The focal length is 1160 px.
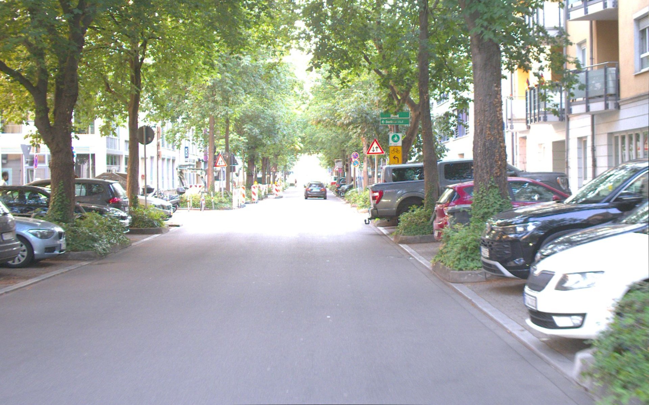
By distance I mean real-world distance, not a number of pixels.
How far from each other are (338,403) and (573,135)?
33665 millimetres

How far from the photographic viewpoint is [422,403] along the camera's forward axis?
26.3 feet

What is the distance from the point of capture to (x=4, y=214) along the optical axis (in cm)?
1943

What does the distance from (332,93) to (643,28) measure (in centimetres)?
3315

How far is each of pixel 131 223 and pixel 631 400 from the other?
894 inches

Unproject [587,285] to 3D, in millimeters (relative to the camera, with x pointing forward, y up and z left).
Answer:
(9872, -740, -2260)

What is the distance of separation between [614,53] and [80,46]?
17.8 m

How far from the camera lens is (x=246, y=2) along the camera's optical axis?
24.3 metres

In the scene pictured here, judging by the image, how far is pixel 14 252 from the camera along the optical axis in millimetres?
19533

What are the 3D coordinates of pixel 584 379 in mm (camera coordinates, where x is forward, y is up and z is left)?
(8785, -1365, -1991)

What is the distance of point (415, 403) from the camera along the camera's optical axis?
8.10 meters

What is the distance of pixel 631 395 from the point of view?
23.8 feet

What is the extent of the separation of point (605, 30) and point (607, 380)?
2892 centimetres

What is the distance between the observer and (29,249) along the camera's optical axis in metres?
20.2

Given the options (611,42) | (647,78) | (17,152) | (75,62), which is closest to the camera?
(75,62)

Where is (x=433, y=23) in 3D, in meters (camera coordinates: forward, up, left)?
(28.76, 4.32, -2.75)

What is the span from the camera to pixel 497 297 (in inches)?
591

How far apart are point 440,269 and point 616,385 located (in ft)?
39.9

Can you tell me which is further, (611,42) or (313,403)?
(611,42)

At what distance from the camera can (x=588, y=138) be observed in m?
38.1

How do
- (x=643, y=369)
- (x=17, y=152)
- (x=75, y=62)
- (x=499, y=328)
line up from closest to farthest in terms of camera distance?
(x=643, y=369) < (x=499, y=328) < (x=75, y=62) < (x=17, y=152)

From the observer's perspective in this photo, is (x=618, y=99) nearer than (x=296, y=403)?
No

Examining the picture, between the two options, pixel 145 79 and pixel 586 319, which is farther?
pixel 145 79
